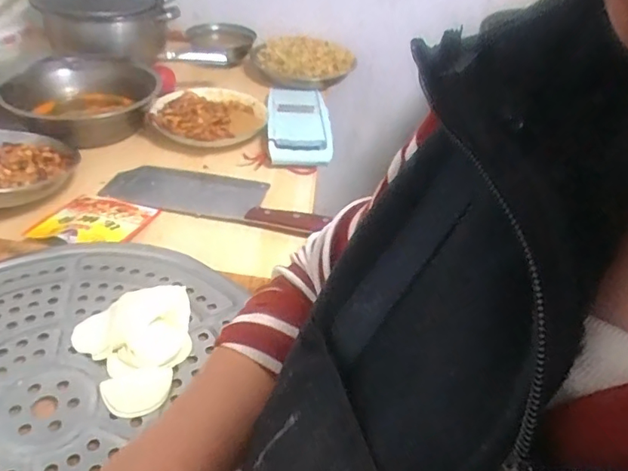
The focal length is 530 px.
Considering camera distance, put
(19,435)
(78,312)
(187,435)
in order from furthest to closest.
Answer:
(78,312), (19,435), (187,435)

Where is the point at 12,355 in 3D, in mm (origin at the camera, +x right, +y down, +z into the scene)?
(-277, 110, 484)

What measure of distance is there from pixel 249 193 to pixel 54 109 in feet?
1.406

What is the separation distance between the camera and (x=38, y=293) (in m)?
0.546

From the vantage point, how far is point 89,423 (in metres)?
0.438

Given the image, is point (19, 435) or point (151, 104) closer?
point (19, 435)

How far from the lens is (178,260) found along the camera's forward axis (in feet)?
1.977

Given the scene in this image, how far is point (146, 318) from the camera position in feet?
1.627

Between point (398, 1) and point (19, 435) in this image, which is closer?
point (19, 435)

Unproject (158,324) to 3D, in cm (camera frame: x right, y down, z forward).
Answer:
(-14.6, 8.3, 49.4)

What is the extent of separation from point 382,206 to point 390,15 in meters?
1.100

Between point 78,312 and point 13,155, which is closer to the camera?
point 78,312

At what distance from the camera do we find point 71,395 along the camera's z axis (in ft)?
1.498

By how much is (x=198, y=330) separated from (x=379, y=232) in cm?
33.1

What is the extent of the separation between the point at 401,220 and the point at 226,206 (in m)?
0.516

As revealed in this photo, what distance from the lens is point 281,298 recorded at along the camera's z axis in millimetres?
357

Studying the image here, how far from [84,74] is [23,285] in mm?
550

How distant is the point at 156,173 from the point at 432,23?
28.92 inches

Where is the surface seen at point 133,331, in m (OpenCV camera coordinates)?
(-0.166, 0.089, 0.485)

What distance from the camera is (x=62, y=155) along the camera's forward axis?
79.2 cm

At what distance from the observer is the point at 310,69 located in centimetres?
104.4

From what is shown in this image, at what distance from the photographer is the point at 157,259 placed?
598mm

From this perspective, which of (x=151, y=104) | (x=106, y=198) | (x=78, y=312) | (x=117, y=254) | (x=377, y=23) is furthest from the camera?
(x=377, y=23)
